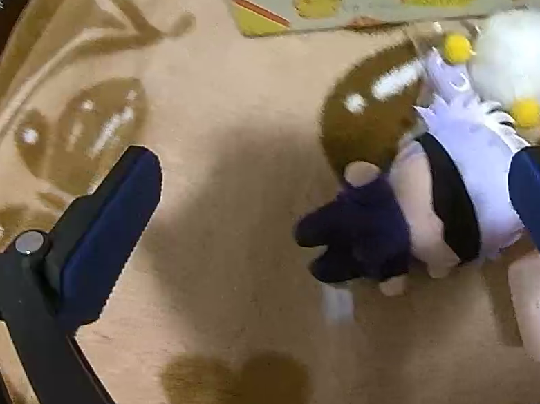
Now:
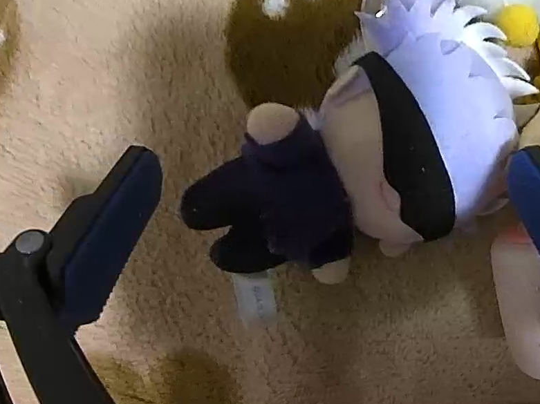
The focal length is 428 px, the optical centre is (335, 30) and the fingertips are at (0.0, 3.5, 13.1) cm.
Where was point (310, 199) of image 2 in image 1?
[384, 225]
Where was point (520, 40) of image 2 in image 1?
[527, 123]
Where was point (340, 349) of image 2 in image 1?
[395, 351]
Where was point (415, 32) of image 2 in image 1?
[452, 118]
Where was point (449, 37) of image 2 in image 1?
[475, 121]
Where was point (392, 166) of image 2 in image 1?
[438, 204]
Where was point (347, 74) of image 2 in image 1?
[408, 147]
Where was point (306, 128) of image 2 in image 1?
[382, 179]
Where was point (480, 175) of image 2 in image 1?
[500, 216]
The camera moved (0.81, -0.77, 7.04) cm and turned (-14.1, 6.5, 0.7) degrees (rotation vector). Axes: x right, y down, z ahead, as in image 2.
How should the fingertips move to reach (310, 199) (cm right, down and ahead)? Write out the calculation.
Same point in image 1: (384, 225)
Lens distortion: too large to triangulate
Depth by eye ≈ 11.1 cm
Right of the camera ≈ -0.7 cm
Down from the camera ≈ 4.7 cm
From the fingertips = (right, down, depth) - fingertips = (-0.7, 4.7, 11.1) - (0.0, 3.5, 13.1) = (-0.7, 1.2, -2.0) cm
Would closing now pinch that exact spot? yes
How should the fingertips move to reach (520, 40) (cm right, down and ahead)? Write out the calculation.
Same point in image 1: (527, 123)
Lens distortion: too large to triangulate
Depth by eye ≈ 14.2 cm
Right of the camera ≈ 6.6 cm
Down from the camera ≈ 0.4 cm
From the fingertips = (right, down, depth) - fingertips = (6.6, 0.4, 14.2) - (0.0, 3.5, 13.1) = (6.6, -3.1, 1.1) cm
Would closing now pinch that exact spot? no
